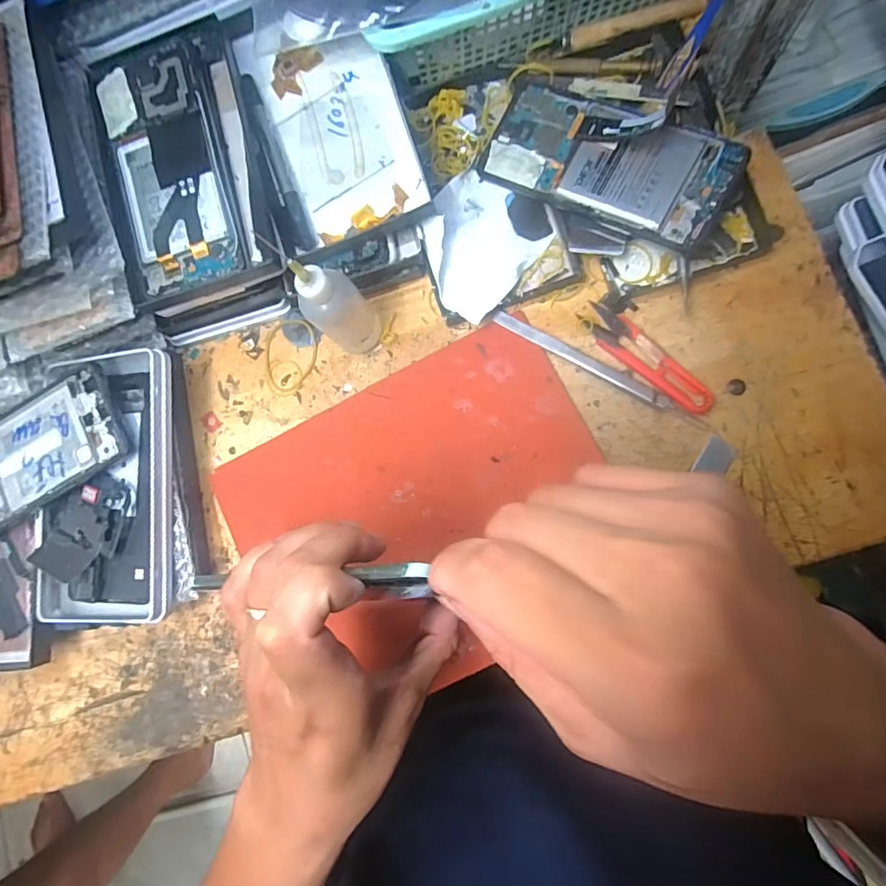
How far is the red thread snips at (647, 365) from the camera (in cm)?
33.2
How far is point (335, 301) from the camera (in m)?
0.301
